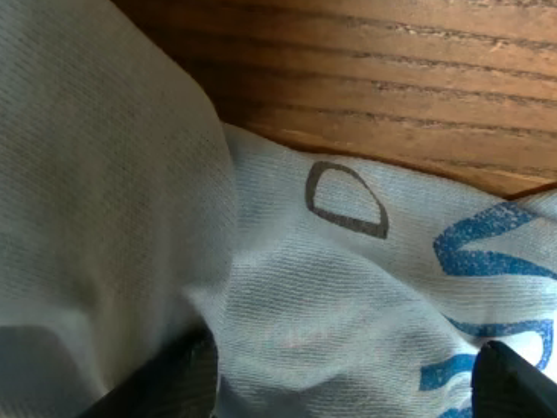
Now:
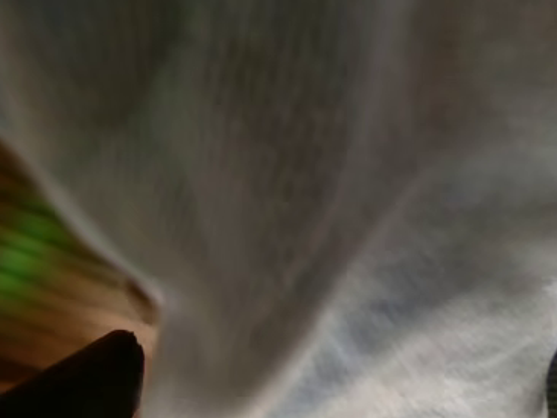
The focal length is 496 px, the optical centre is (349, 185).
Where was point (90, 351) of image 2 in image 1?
on the gripper
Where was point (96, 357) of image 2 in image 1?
on the gripper
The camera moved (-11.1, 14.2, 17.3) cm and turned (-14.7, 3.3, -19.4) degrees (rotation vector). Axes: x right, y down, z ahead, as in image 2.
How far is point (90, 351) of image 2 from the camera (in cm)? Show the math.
Same point in image 1: it moves with the camera, so can't triangulate
Depth ≈ 8.1 cm
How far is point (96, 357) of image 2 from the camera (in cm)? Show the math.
Same point in image 1: it moves with the camera, so can't triangulate
Depth ≈ 8.0 cm
